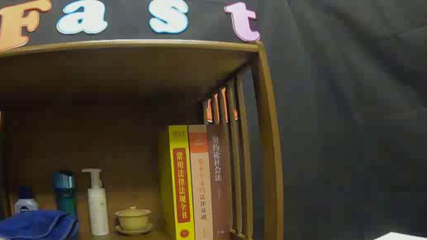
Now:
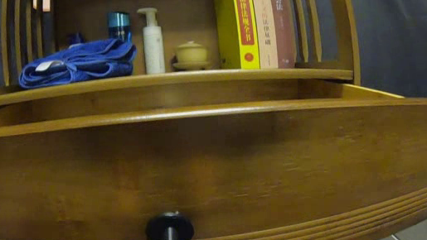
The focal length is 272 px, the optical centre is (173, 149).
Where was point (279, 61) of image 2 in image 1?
[213, 233]
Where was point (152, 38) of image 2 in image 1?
[97, 201]
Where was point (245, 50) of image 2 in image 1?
[180, 227]
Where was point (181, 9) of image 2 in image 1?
[128, 158]
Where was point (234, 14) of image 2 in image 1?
[172, 189]
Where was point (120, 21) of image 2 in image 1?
[65, 183]
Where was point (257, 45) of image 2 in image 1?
[193, 222]
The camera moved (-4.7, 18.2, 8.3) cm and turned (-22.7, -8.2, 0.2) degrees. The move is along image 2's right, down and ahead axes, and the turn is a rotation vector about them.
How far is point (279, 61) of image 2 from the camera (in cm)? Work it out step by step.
Match in image 1: (213, 233)
Lens distortion: too large to triangulate
Depth by eye ~ 49.7 cm
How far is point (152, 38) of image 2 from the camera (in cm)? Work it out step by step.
Match in image 1: (97, 201)
Lens distortion: too large to triangulate
Depth by eye ~ 59.2 cm
